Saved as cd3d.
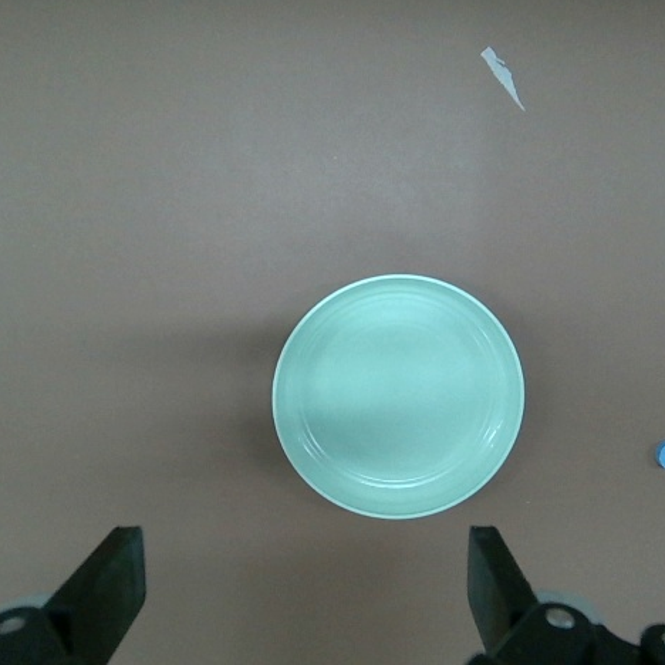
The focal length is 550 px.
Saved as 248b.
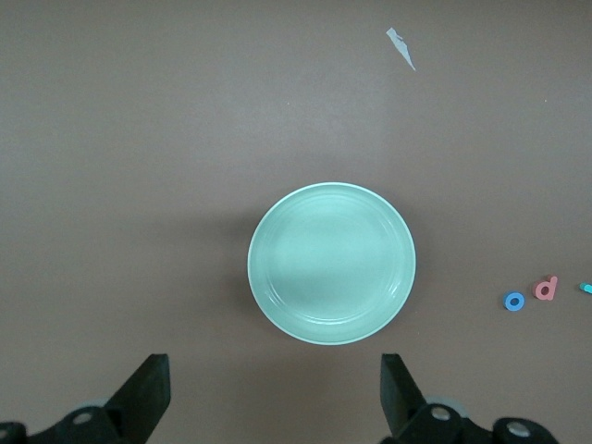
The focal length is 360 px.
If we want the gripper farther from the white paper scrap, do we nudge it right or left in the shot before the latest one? left
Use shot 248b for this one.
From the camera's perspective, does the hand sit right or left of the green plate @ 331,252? left
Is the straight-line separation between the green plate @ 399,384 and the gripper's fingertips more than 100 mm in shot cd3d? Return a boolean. True
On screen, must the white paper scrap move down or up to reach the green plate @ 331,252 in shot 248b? down
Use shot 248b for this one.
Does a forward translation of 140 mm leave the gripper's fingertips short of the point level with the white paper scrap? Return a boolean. True
